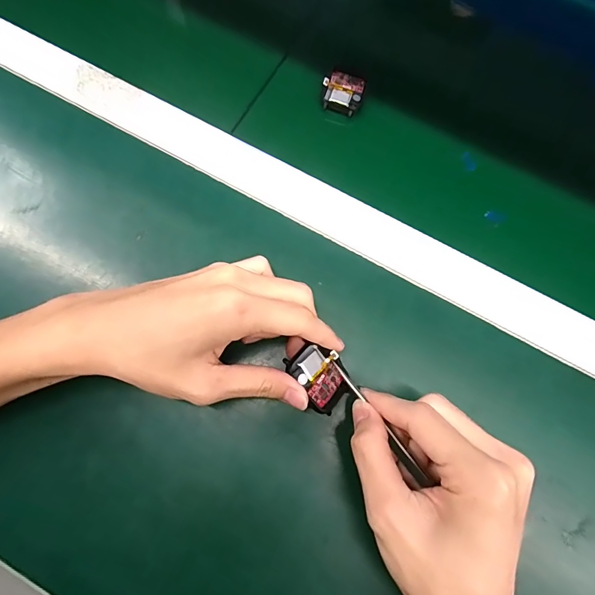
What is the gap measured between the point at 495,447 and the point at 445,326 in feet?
0.322

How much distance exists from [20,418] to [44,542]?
0.261 ft

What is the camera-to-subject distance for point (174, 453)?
0.258 meters

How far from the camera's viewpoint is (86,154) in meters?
0.315

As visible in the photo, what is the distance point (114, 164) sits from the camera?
0.315 meters

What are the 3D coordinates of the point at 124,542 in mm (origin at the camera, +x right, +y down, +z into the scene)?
(-110, 156, 243)

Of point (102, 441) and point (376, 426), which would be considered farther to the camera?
point (102, 441)

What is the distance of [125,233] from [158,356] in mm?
129

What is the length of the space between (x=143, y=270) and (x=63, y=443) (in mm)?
129

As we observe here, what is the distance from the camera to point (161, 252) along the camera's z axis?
0.293 m

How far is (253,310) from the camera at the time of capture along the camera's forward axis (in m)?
0.215

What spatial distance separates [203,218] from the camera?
0.305 meters

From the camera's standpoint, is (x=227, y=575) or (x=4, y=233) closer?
(x=227, y=575)

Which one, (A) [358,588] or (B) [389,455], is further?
(A) [358,588]

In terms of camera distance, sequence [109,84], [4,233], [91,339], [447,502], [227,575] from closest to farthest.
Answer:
1. [447,502]
2. [91,339]
3. [227,575]
4. [4,233]
5. [109,84]

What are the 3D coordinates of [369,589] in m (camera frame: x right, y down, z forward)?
(0.046, 0.185, 0.243)

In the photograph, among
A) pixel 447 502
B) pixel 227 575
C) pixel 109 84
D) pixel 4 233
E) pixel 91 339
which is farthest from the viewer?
pixel 109 84

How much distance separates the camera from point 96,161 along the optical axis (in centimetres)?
31.4

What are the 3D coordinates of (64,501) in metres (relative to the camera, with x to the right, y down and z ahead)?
(-0.152, 0.133, 0.249)

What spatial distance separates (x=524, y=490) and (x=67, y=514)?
27.4 cm

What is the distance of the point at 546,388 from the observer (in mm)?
274

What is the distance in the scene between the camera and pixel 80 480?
25.3cm

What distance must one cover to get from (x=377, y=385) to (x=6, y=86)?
396 mm
